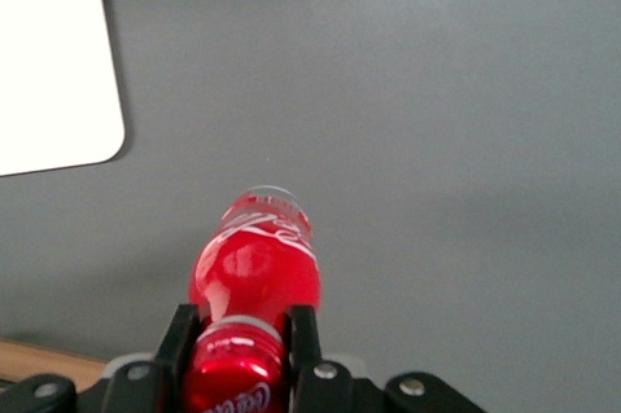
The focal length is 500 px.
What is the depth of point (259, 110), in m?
0.566
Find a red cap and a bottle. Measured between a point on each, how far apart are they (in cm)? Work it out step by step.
Red cap: pixel (235, 383), depth ≈ 11.7 cm
Bottle: pixel (256, 269), depth ≈ 16.9 cm
Difference across the image ≈ 1.6 cm
Depth difference = 16.9 − 11.7 = 5.2 cm
Distance = √(difference across the image² + depth difference²) = √(1.6² + 5.2²) = 5.4 cm
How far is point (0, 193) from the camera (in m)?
0.588
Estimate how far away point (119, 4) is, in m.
0.556
